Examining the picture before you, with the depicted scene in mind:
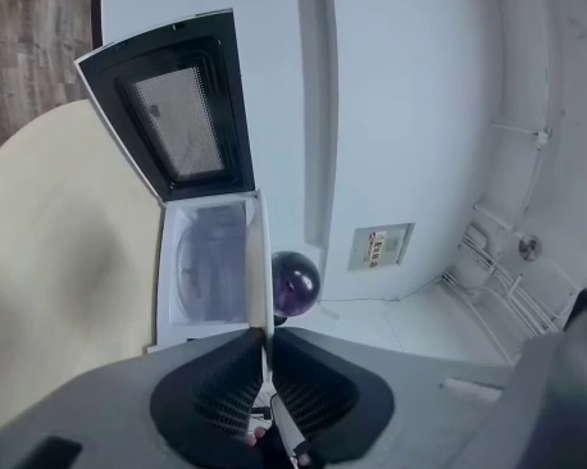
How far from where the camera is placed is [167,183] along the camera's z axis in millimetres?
377

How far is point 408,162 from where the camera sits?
1.208 meters

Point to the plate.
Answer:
(263,269)

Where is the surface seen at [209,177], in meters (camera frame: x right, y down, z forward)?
(-0.186, -0.130, 0.397)

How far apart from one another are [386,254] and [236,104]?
176.4cm

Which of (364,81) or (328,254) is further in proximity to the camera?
(328,254)

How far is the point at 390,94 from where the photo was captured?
945 mm

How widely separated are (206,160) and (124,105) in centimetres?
18.5

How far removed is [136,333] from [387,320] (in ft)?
6.882

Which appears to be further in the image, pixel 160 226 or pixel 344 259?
pixel 344 259

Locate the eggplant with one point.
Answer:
(296, 283)

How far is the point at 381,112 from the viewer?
1000 millimetres

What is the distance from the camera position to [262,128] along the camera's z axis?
1082 millimetres

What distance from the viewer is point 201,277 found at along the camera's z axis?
50.0cm

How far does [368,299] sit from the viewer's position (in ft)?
6.496

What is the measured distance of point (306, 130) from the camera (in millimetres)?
1129

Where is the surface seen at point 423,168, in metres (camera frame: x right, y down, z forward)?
(0.947, -0.469, 1.252)

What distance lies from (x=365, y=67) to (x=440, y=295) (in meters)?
2.341

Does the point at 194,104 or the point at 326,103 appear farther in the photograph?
the point at 326,103
